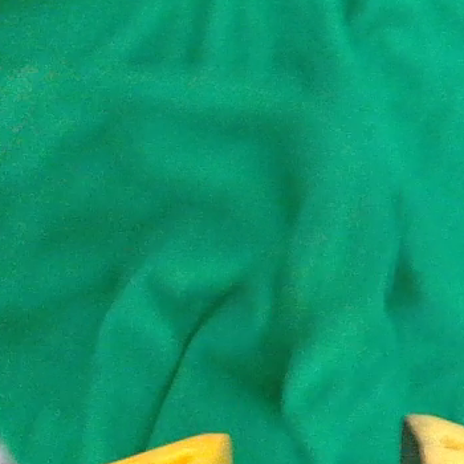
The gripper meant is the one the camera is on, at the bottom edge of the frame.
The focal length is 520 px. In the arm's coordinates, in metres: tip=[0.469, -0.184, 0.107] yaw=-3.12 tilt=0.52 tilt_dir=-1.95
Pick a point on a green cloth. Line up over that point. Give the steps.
Green cloth: pixel (285, 191)
Going straight down, the gripper lands at: (264, 361)
Error right in the image ≈ 0.008 m
Error up in the image ≈ 0.057 m
Image right, in the arm's axes = (cos(yaw), sin(yaw)) = (cos(-3.12), sin(-3.12)) = (-1.000, -0.022)
Image up, in the arm's axes = (-sin(yaw), cos(yaw)) = (0.022, -1.000)
Move = error right × image right + error up × image up = 0.008 × (-1.000, -0.022) + 0.057 × (0.022, -1.000) = (-0.007, -0.057) m
Target = tip + move = (0.469, -0.184) + (-0.007, -0.057) = (0.462, -0.241) m
Length of the move = √((-0.007)² + (-0.057)²) = 0.057 m
Lined up to begin with (within 0.02 m)? 0.057 ≥ 0.02, so no
